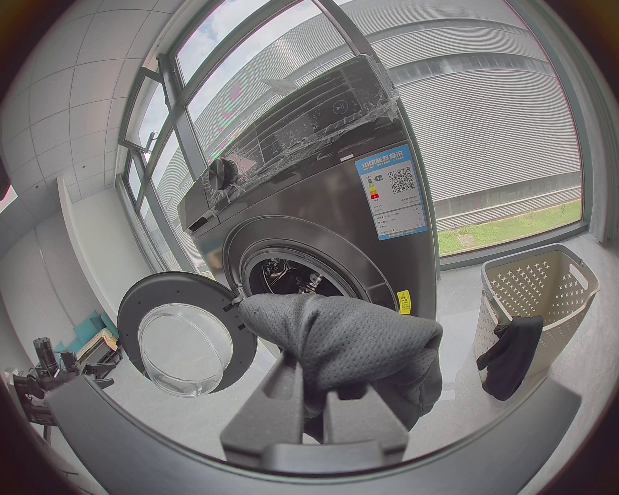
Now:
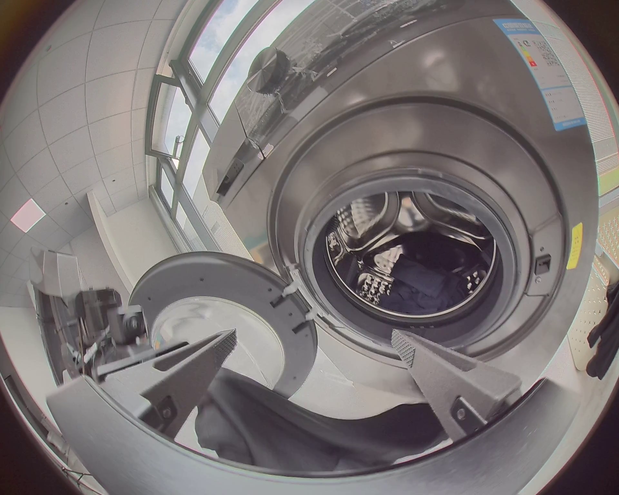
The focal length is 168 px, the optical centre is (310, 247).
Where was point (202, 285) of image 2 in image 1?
[178, 295]
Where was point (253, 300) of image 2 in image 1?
[212, 306]
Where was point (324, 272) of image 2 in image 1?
[260, 289]
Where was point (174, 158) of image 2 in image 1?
[146, 152]
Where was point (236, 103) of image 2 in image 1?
[203, 179]
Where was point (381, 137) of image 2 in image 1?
[279, 231]
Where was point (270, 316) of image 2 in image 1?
[222, 317]
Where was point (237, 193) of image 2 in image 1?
[203, 234]
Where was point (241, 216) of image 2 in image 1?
[205, 248]
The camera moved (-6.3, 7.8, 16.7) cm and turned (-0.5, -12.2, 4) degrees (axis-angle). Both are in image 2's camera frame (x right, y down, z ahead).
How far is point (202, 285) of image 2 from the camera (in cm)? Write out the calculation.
In image 1: (178, 295)
Lens distortion: too large to triangulate
Estimated depth ≈ 27.2 cm
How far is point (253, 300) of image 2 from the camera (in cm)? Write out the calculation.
In image 1: (212, 306)
Lens distortion: too large to triangulate
Estimated depth ≈ 29.8 cm
